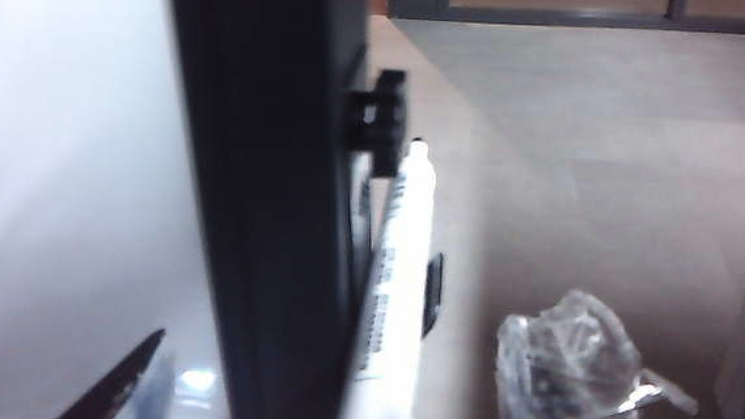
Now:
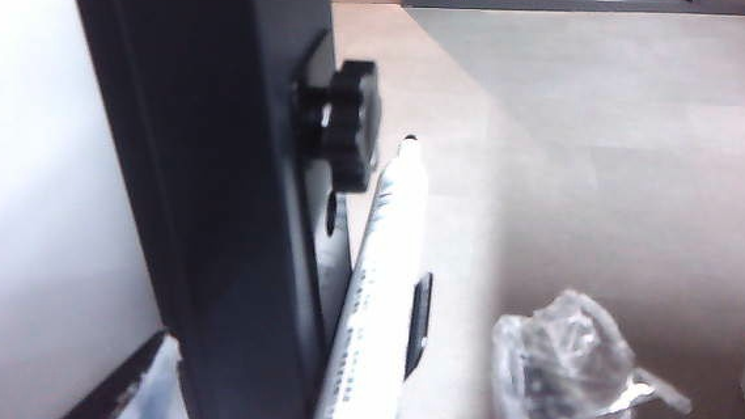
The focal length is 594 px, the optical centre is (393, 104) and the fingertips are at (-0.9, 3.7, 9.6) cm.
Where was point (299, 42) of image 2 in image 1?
[348, 52]
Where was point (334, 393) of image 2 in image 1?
[366, 345]
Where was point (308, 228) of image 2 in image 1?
[348, 209]
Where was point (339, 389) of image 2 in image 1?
[371, 342]
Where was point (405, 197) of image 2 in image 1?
[418, 189]
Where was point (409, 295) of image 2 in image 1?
[423, 271]
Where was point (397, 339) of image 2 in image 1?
[415, 306]
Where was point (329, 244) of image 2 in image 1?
[358, 227]
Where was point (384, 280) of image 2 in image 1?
[401, 258]
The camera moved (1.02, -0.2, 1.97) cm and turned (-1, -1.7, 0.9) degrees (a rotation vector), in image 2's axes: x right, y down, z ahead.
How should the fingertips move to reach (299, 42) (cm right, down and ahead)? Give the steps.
Same point in image 1: (348, 52)
Lens distortion: small
Without the rotation = (348, 52) rotated by (1, 1.7, -0.9) degrees = (365, 42)
Shift in x = 365 − 299 = 66 px
Pixels from centre = 365 − 393 = -28 px
Depth = (focal length × move right − pixels from centre × move ahead) / shift = (594 × 1.02 − (-28) × 1.97) / 66 = (605.88 − (-55.16)) / 66 = 661.04 / 66 = 10.0 cm
Right of the camera = (x − centre x) × depth / focal length = (299 − 393) × 10.0 / 594 = -1.6 cm
Down from the camera = (y − centre y) × depth / focal length = (42 − 104) × 10.0 / 594 = -1.0 cm
From the fingertips = (right, down, depth) − fingertips = (-1.6, -1.0, 10.0) − (-0.9, 3.7, 9.6) = (-0.7, -4.7, 0.4) cm
Is that point where the fingertips would close? no
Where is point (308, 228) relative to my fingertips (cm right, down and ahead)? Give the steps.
Same point in image 1: (348, 209)
Lens distortion: small
Without the rotation = (348, 209) rotated by (1, 1.7, -0.9) degrees = (367, 199)
Shift in x = 367 − 308 = 59 px
Pixels from centre = 367 − 393 = -26 px
Depth = (focal length × move right − pixels from centre × move ahead) / shift = (594 × 1.02 − (-26) × 1.97) / 59 = (605.88 − (-51.22)) / 59 = 657.1 / 59 = 11.1 cm
Right of the camera = (x − centre x) × depth / focal length = (308 − 393) × 11.1 / 594 = -1.6 cm
Down from the camera = (y − centre y) × depth / focal length = (228 − 104) × 11.1 / 594 = 2.3 cm
From the fingertips = (right, down, depth) − fingertips = (-1.6, 2.3, 11.1) − (-0.9, 3.7, 9.6) = (-0.7, -1.4, 1.5) cm
Is that point where the fingertips would close? no
